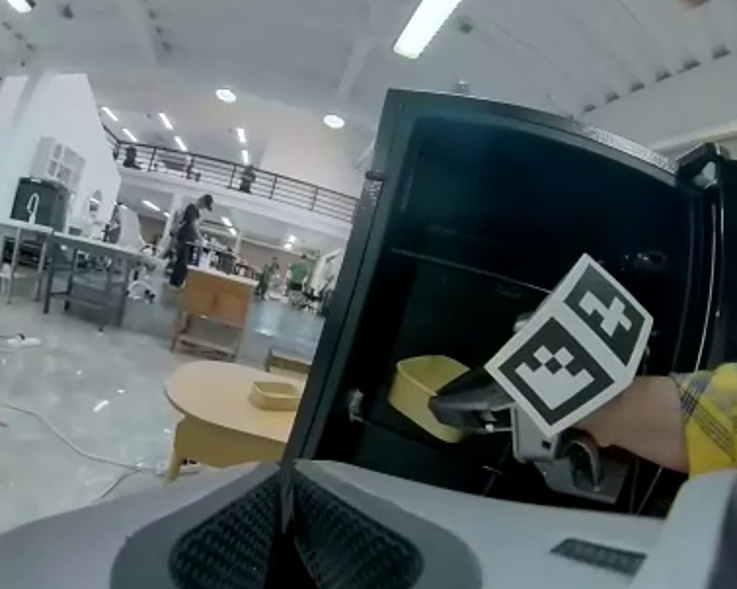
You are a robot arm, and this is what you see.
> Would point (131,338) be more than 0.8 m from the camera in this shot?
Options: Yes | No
Yes
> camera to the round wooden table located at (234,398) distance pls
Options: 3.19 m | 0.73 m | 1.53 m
0.73 m
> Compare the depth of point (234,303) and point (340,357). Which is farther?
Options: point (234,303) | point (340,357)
point (234,303)
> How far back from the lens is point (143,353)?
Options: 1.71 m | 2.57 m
1.71 m
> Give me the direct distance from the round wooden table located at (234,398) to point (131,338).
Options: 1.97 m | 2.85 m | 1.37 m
1.97 m
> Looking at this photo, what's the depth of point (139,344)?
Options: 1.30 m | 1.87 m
1.87 m
